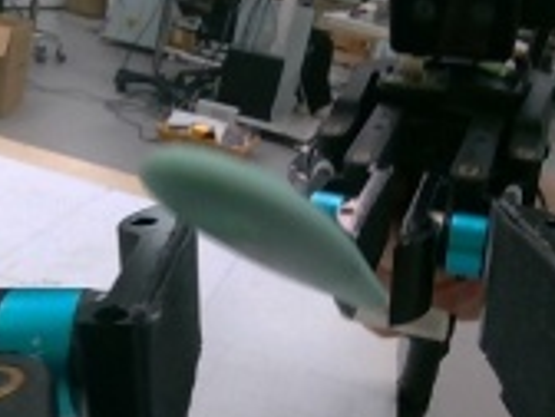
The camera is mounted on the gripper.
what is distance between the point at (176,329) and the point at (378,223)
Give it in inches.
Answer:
Looks like 4 inches.
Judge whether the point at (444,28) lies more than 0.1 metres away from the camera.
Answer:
yes
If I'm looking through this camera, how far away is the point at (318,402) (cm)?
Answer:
Depth: 37 centimetres.
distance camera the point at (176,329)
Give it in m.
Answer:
The point at (176,329) sits about 0.09 metres away.
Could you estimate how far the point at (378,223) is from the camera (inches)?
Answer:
The point at (378,223) sits about 8 inches away.
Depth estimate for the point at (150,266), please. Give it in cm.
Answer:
Somewhere near 9 centimetres.
